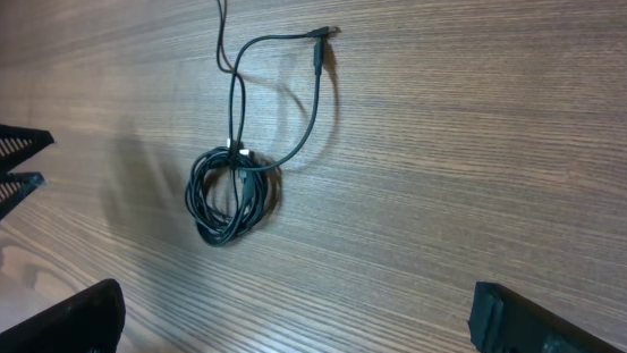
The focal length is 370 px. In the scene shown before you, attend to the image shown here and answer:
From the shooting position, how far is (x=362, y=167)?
1.072ft

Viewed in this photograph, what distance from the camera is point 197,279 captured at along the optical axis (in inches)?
16.50

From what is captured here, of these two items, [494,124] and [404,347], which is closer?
[494,124]

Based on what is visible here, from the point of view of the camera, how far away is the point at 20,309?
0.616 metres

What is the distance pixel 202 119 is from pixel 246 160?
9.1cm

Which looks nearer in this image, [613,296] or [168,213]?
[613,296]

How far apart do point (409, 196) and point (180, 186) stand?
0.886ft

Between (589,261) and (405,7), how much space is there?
23.4 cm

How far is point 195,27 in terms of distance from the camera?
42.8cm

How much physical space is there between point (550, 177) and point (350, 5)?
0.218 metres

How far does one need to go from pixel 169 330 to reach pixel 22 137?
26.8cm

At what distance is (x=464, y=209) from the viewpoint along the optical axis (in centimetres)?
28.7

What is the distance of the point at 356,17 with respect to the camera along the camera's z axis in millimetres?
330

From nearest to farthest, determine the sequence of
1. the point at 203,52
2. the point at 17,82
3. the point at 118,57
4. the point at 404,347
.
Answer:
the point at 404,347
the point at 203,52
the point at 118,57
the point at 17,82

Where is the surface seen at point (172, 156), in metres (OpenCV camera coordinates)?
(-0.171, -0.025, 0.442)

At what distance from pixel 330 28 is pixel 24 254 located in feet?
2.096

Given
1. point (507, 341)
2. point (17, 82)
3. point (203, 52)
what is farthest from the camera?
point (17, 82)

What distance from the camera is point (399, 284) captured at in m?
0.310

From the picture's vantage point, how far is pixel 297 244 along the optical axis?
0.357m

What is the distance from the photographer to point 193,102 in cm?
42.7

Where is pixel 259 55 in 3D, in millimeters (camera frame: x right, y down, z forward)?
(-57, -128, 382)

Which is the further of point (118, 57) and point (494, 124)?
point (118, 57)

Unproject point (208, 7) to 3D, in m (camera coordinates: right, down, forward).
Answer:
(-0.123, -0.197, 0.418)
